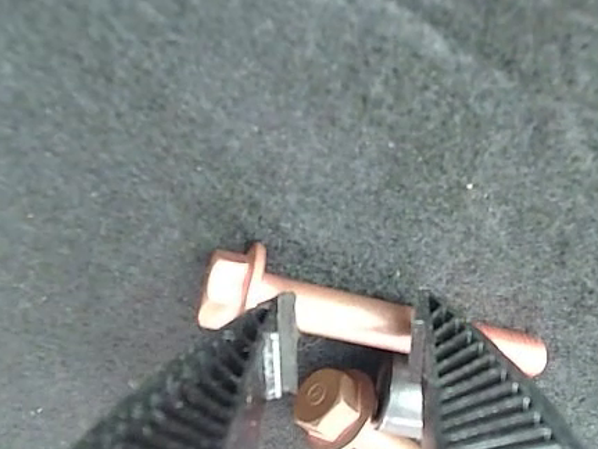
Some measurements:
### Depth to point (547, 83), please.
approximately 0.112 meters

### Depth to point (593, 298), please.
approximately 0.130 meters

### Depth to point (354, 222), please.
approximately 0.131 meters

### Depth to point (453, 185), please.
approximately 0.124 meters

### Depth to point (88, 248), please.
approximately 0.144 meters

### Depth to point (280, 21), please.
approximately 0.116 meters

